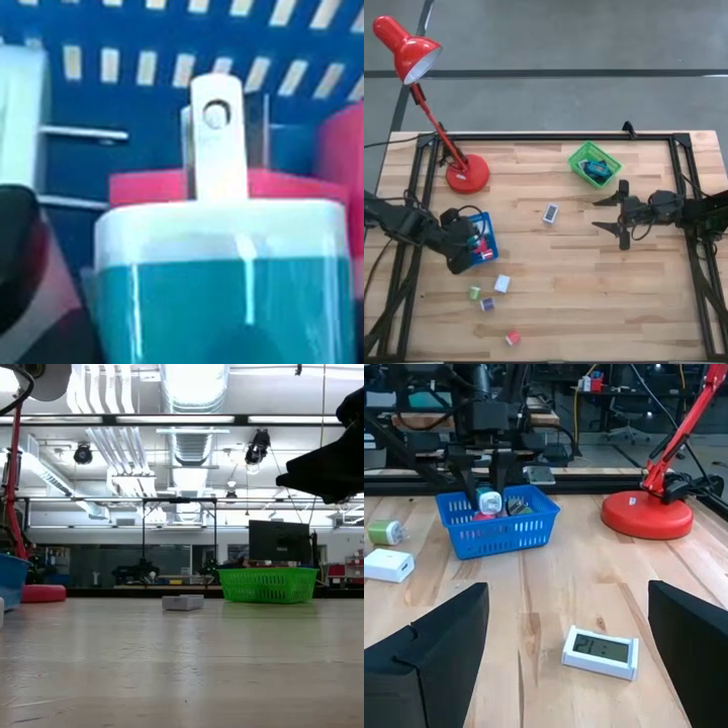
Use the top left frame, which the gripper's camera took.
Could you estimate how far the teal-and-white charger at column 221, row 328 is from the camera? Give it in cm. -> 8.1 cm
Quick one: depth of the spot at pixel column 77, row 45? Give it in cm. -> 13.7 cm
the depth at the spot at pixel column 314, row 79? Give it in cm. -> 14.4 cm
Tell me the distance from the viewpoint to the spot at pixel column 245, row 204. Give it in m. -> 0.084 m
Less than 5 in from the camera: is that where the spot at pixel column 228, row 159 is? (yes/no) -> Yes
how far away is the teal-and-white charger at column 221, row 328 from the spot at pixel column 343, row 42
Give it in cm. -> 7.0 cm
